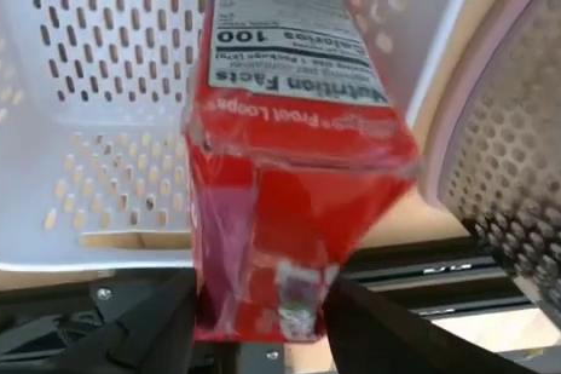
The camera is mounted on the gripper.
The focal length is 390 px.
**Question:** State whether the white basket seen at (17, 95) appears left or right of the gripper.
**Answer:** left

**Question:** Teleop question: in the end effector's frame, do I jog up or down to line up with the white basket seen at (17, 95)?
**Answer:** up

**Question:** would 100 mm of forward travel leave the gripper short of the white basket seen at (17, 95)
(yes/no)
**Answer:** no

